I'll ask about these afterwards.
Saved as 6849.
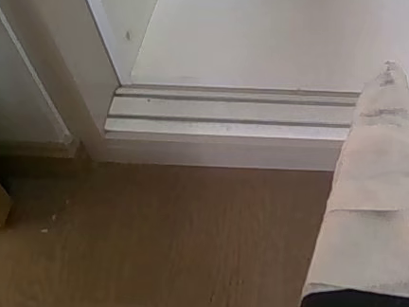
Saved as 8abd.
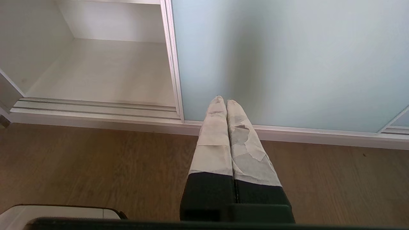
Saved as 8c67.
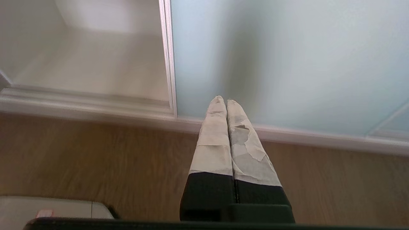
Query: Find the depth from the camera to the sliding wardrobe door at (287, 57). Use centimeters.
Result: 59.0
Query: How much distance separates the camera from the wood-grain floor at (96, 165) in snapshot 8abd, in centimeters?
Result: 82.2
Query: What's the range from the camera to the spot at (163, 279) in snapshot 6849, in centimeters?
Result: 87.2
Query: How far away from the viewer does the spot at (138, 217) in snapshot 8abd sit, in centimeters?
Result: 70.9
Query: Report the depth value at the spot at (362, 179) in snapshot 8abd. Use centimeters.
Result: 81.2
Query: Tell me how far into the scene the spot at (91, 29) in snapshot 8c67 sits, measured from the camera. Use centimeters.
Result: 120.5
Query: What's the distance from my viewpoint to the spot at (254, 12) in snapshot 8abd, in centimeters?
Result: 49.1
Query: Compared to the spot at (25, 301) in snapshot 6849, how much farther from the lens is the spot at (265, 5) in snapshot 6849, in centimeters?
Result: 16.7
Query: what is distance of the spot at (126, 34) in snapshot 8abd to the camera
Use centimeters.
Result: 120.8
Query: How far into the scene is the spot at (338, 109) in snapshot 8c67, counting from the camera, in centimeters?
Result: 74.5
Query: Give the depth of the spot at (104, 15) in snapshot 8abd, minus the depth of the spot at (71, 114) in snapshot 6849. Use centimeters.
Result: 21.4
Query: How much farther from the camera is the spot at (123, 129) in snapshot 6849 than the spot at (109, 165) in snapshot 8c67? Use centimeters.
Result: 15.1
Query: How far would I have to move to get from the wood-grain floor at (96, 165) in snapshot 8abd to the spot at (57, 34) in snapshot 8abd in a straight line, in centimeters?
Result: 80.2
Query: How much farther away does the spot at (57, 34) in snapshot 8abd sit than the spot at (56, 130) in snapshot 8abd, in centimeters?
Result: 19.5
